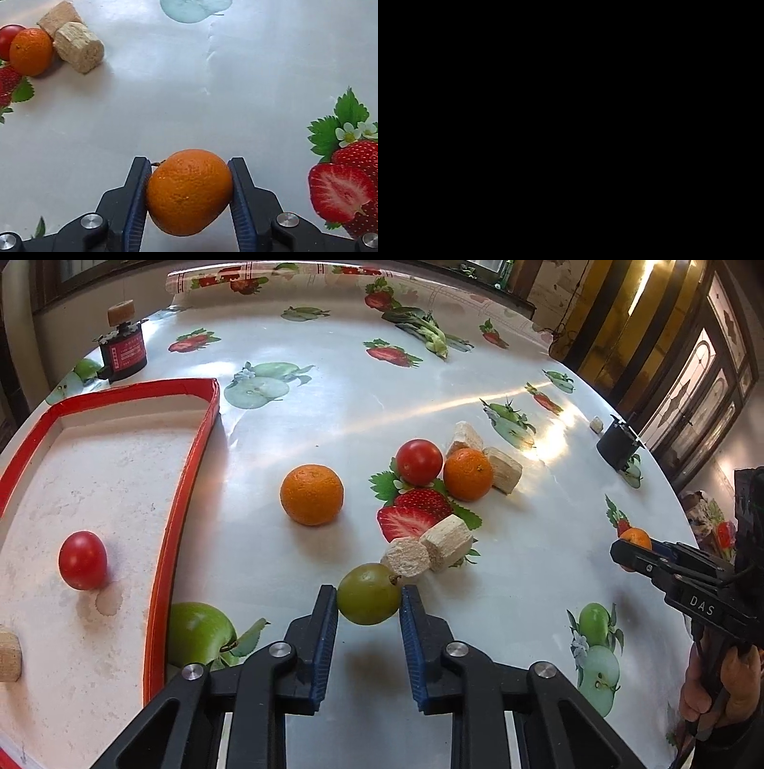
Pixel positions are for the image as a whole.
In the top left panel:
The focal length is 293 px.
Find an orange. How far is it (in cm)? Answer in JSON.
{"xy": [189, 193], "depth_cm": 9.1}
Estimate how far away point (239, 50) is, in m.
0.20
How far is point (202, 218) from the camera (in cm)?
9.2
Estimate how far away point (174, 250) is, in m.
0.13
